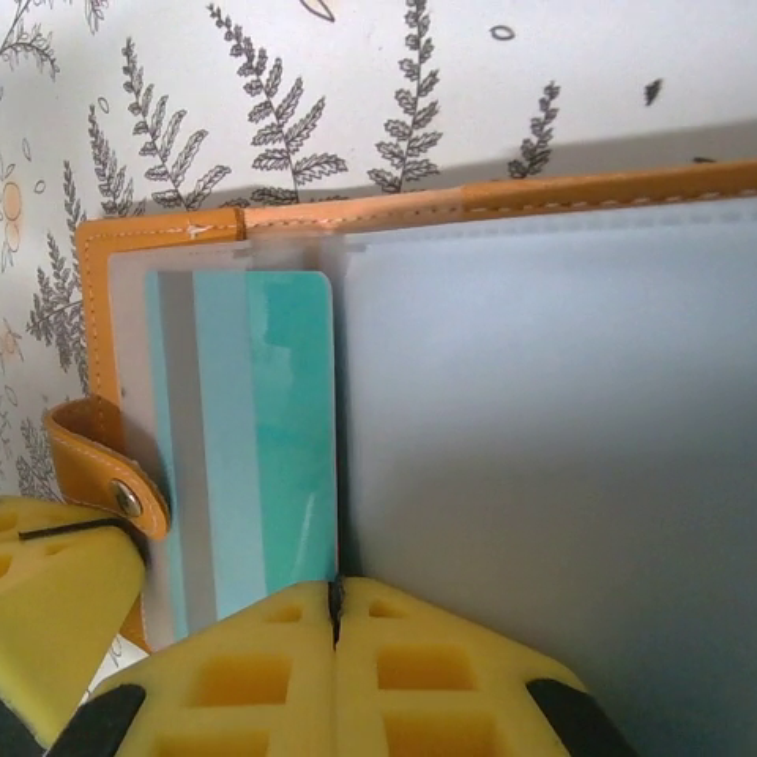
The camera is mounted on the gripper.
| axial distance tip to the pocketed teal card | 2.0 cm. |
| jaw alignment to the pocketed teal card | Left: 1.4 cm, up: 3.3 cm. |
